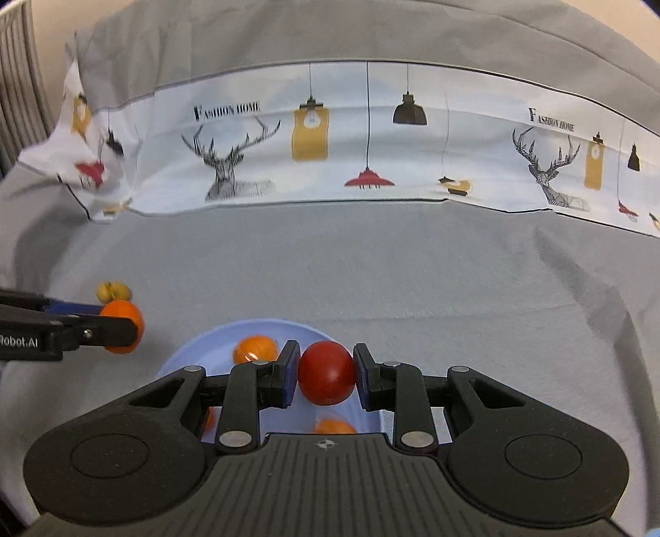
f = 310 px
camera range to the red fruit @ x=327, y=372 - 12.8 cm
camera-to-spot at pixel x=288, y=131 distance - 49.6 cm
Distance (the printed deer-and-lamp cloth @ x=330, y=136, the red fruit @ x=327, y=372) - 45.7 cm
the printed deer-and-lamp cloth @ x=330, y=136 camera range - 49.0 cm
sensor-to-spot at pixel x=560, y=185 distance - 48.4 cm
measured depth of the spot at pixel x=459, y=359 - 27.0 cm
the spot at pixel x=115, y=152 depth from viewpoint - 47.7 cm
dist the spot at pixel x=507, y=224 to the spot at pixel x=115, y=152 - 71.8 cm
